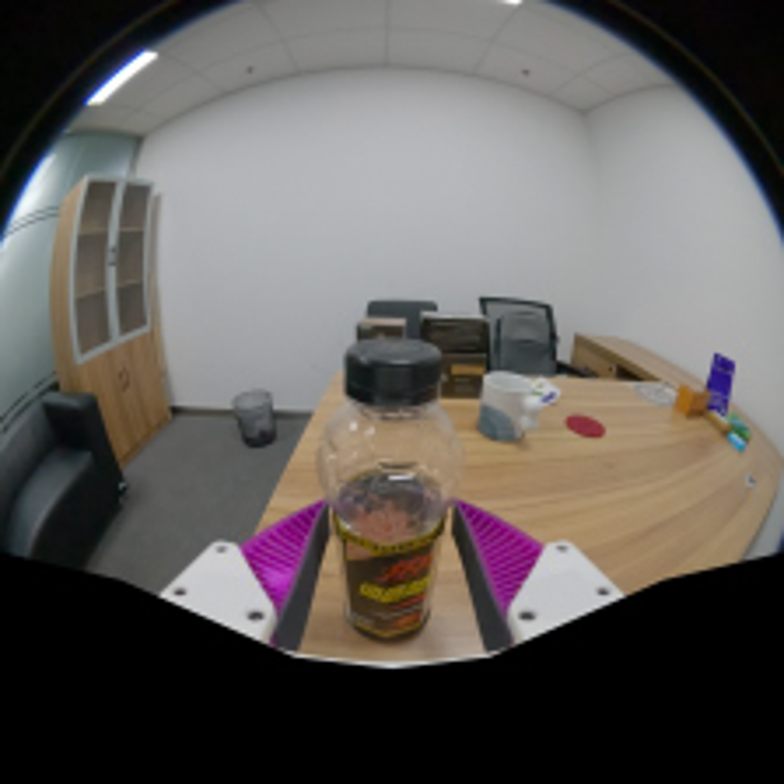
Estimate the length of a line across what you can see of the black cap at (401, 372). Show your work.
True size ≈ 3.2 cm
Endpoints: (348, 372), (439, 372)
Size in pixels = 439 − 348 = 91 px
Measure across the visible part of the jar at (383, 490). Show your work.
True size ≈ 5.2 cm
Endpoints: (323, 490), (453, 490)
Size in pixels = 453 − 323 = 130 px
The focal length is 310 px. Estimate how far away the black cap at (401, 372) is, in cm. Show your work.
Depth = focal length × true size ÷ size in pixels = 310 × 3.2 ÷ 91 = 10.9 cm
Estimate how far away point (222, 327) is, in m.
1.820
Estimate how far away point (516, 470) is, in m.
0.406
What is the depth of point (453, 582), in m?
0.242
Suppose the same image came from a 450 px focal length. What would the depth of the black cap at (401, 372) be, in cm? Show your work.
Depth = focal length × true size ÷ size in pixels = 450 × 3.2 ÷ 91 = 15.8 cm
